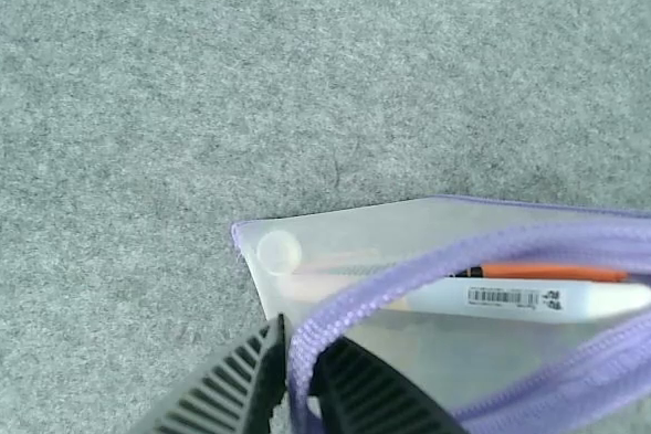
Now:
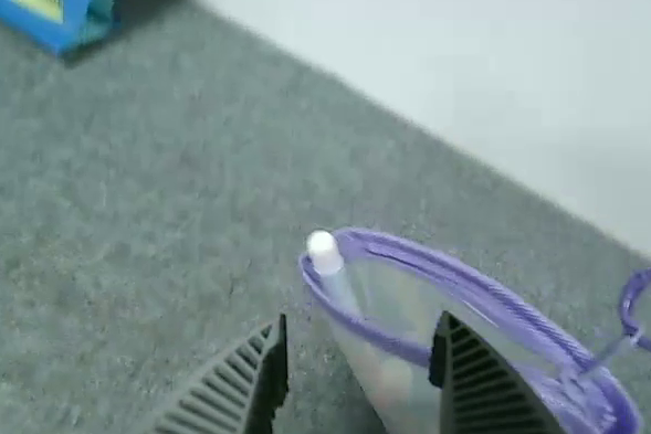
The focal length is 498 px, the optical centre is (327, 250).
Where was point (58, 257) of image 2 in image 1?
[146, 161]
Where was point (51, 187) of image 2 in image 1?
[123, 75]
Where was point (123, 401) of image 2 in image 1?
[237, 313]
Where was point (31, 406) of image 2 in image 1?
[150, 323]
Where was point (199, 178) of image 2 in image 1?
[286, 37]
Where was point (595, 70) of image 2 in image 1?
out of view
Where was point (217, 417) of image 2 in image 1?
on the gripper
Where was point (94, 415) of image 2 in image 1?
[211, 329]
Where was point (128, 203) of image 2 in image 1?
[209, 84]
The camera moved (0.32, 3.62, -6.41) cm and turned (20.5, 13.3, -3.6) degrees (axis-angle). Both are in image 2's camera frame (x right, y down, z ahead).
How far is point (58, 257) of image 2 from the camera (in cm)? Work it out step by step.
Same point in image 1: (146, 161)
Lens distortion: small
With the camera's turn undone = (146, 161) rotated by (-20.5, -13.3, 3.6) degrees = (2, 325)
Disparity in y = 325 - 257 = 68 px
Pixels from centre = 325 - 250 = 75 px
Depth = (focal length * move down - pixels from centre * move ahead) / disparity = (498 * 3.62 - 75 * (-6.41)) / 68 = (1802.76 - (-480.75)) / 68 = 2283.51 / 68 = 33.6 cm
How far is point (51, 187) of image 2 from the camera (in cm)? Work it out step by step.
Same point in image 1: (123, 75)
Lens distortion: small
With the camera's turn undone = (123, 75) rotated by (-20.5, -13.3, 3.6) degrees = (-3, 234)
Disparity in x = -3 - 51 = -54 px
Pixels from centre = -3 - 327 = -330 px
Depth = (focal length * move right - pixels from centre * move ahead) / disparity = (498 * 0.32 - (-330) * (-6.41)) / (-54) = (159.36 - 2115.3) / (-54) = -1955.94 / (-54) = 36.2 cm
